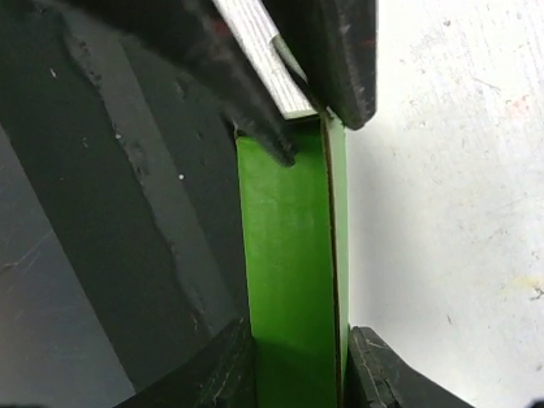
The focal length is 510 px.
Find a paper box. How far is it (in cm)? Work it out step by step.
Location: (296, 318)
Edge pixels: (254, 335), (348, 333)
Span in pixels = sqrt((348 - 254)^2 + (335 - 333)^2) = 94 px
Actual span ≈ 2.2 cm
Distance = focal length * actual span / span in pixels = 510 * 2.2 / 94 = 11.9 cm
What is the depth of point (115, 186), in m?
0.304
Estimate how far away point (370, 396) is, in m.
0.090
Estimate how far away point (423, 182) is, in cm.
27.1
